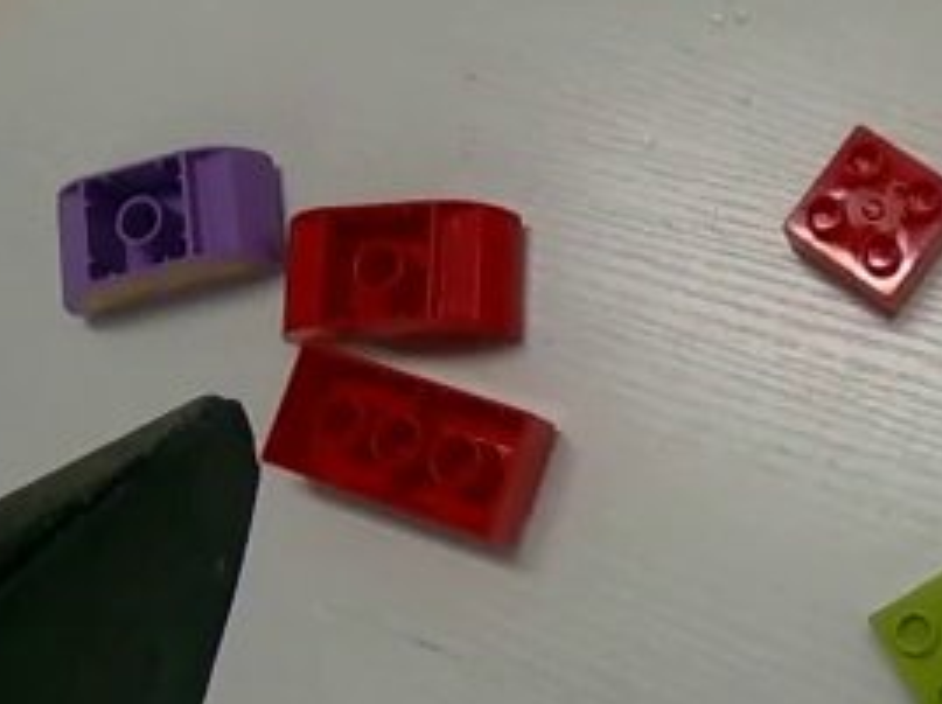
> Suppose I flip the picture like a mirror. Where does the red square brick @ (877, 218) land relative to the purple brick @ (169, 225): right or left?
Left.
> Is it wrong to say that the red square brick @ (877, 218) sits right of the purple brick @ (169, 225) from the camera's point of view?
No.
